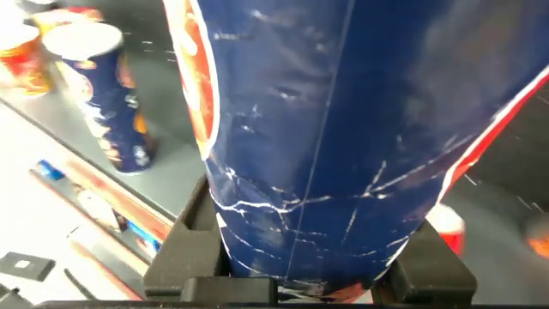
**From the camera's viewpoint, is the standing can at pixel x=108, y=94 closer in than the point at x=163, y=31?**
yes

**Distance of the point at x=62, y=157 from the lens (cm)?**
about 47.1 cm

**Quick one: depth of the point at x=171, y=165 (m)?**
about 0.446 m

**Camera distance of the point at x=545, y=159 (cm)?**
about 34.4 cm

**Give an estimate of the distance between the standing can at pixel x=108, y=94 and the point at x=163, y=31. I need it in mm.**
about 342 mm

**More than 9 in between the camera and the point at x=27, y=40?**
yes

